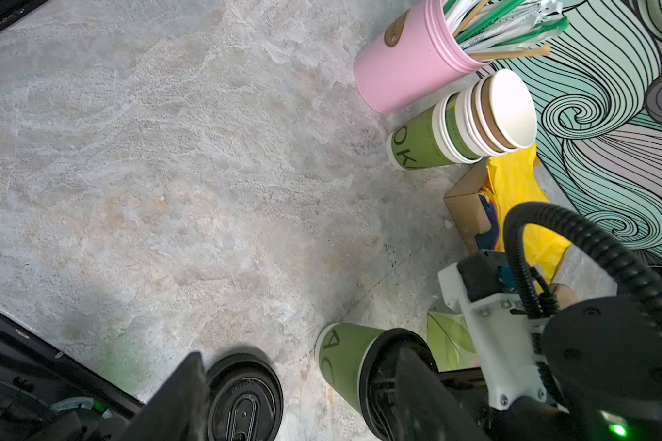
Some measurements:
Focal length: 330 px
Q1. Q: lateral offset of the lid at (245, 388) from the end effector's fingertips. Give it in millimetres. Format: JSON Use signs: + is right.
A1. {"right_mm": -54}

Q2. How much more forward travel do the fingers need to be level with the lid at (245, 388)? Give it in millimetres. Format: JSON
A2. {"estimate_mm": 132}

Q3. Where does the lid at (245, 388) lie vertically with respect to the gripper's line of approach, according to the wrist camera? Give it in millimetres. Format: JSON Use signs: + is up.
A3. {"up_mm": -226}

